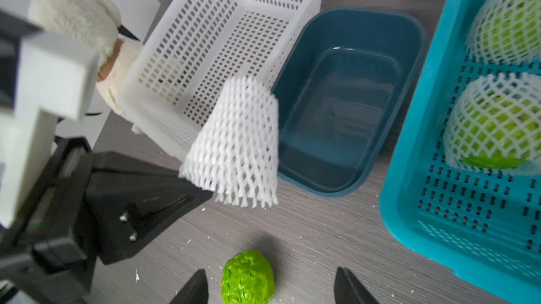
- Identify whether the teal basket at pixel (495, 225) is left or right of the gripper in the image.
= right
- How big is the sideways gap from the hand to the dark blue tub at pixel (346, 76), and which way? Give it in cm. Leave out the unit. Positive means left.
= -11.0
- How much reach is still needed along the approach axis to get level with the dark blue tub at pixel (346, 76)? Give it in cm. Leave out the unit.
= 29.1
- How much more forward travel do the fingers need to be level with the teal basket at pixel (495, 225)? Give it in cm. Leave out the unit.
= 11.0
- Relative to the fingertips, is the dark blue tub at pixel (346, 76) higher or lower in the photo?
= higher
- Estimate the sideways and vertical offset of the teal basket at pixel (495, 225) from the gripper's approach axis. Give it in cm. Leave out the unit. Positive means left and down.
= (-23.8, 7.2)
